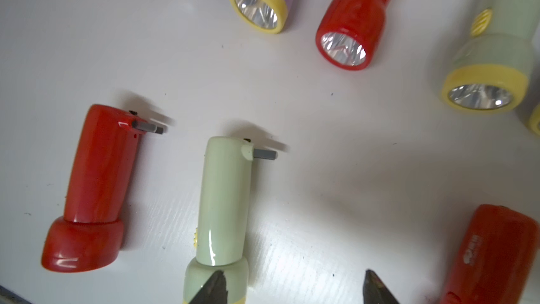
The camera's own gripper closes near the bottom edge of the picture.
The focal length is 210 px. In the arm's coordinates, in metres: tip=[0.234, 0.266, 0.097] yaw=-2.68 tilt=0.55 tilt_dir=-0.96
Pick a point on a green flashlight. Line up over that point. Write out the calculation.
Green flashlight: at (489, 77)
Where the gripper would land: (305, 237)
Gap right in the picture ≈ 0.121 m
Gap up in the picture ≈ 0.107 m
Picture right, in the arm's axes = (cos(yaw), sin(yaw)) = (cos(-2.68), sin(-2.68)) = (-0.895, -0.445)
Picture up, in the arm's axes = (-sin(yaw), cos(yaw)) = (0.445, -0.895)
Move = gap right · picture right + gap up · picture up = 0.121 · (-0.895, -0.445) + 0.107 · (0.445, -0.895) = (-0.061, -0.150) m
Goal = tip + move = (0.234, 0.266) + (-0.061, -0.150) = (0.173, 0.116) m
Distance to move = √((-0.061)² + (-0.150)²) = 0.162 m
Already lined up (within 0.02 m)? 0.162 ≥ 0.02, so no
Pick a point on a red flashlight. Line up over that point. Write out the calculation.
Red flashlight: at (83, 241)
Where the gripper would land: (305, 237)
Gap right in the picture ≈ -0.175 m
Gap up in the picture ≈ -0.001 m
Picture right, in the arm's axes = (cos(yaw), sin(yaw)) = (cos(-2.68), sin(-2.68)) = (-0.895, -0.445)
Picture up, in the arm's axes = (-sin(yaw), cos(yaw)) = (0.445, -0.895)
Move = gap right · picture right + gap up · picture up = -0.175 · (-0.895, -0.445) + (-0.001) · (0.445, -0.895) = (0.156, 0.079) m
Goal = tip + move = (0.234, 0.266) + (0.156, 0.079) = (0.390, 0.345) m
Distance to move = √(0.156² + 0.079²) = 0.175 m
Already lined up (within 0.02 m)? 0.175 ≥ 0.02, so no
